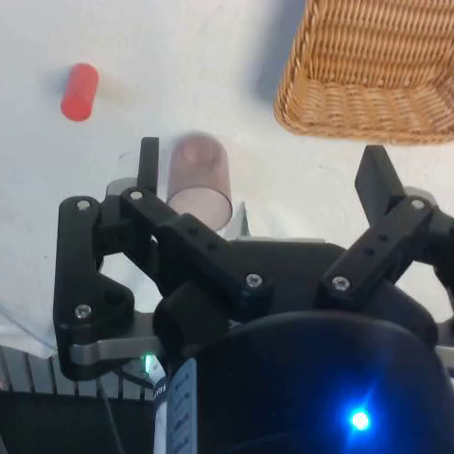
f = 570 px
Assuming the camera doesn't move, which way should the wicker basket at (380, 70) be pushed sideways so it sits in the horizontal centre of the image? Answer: left
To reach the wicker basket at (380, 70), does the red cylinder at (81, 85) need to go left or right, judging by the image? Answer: right
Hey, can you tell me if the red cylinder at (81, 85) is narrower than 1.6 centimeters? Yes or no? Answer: no
